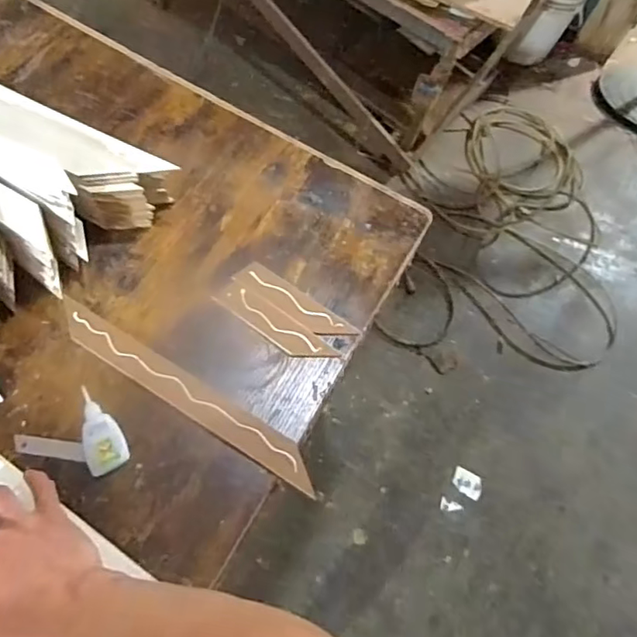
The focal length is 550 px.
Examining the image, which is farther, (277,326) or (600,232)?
(600,232)

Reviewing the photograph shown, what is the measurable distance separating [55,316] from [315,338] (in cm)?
31.4

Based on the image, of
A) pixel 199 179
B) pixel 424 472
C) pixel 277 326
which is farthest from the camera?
pixel 424 472

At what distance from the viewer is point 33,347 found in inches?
25.06

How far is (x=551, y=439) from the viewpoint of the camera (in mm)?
1622

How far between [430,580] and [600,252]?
4.153 ft

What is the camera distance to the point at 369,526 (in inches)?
57.44

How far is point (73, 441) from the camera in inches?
24.20

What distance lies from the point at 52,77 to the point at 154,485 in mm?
638

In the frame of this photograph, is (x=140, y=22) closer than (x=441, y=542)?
No

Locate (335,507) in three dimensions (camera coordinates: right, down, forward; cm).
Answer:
(3.7, 44.6, 144.9)

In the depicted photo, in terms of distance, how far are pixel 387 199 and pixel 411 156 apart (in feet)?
3.38

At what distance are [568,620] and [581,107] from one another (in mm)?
1876

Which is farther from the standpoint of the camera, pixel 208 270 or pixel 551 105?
pixel 551 105

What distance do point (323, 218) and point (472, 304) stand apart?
971 mm

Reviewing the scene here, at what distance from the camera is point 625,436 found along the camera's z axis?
5.357 ft

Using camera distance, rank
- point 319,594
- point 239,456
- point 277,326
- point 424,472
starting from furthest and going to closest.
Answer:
point 424,472 > point 319,594 > point 277,326 > point 239,456

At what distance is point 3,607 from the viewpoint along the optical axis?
0.46 m

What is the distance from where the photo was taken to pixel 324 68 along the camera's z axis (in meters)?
1.75

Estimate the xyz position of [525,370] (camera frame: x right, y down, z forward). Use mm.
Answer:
(586, 129, 1654)

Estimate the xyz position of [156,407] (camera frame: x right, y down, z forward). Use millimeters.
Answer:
(-184, 94, 635)

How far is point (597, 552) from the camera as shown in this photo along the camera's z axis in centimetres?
157.4

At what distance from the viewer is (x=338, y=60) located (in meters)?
1.72
